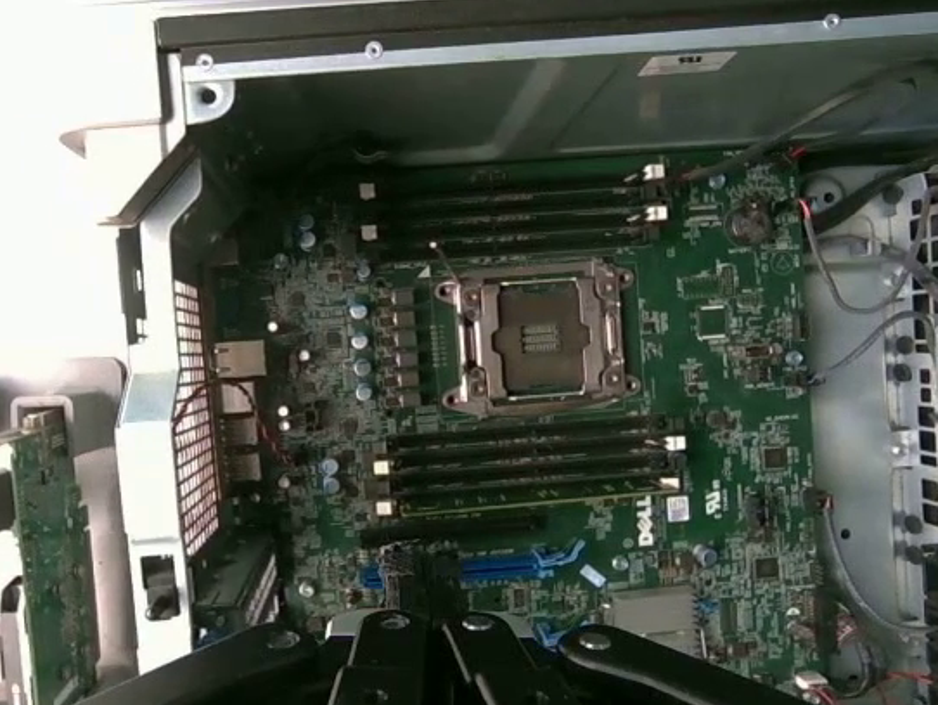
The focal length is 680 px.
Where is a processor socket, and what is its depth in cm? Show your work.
Location: (540, 328)
Edges: (459, 344), (619, 334)
Span in pixels = √((619 - 459)² + (344 - 334)²) = 160 px
Physical span ≈ 8.3 cm
Distance = focal length × physical span / span in pixels = 680 × 8.3 / 160 = 35.3 cm
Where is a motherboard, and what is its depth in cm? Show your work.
Location: (513, 392)
Edges: (498, 167), (519, 615)
Span in pixels = √((519 - 498)² + (615 - 167)²) = 448 px
Physical span ≈ 23.2 cm
Distance = focal length × physical span / span in pixels = 680 × 23.2 / 448 = 35.2 cm
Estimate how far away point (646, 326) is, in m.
0.351
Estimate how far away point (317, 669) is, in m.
0.102
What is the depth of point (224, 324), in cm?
34.3
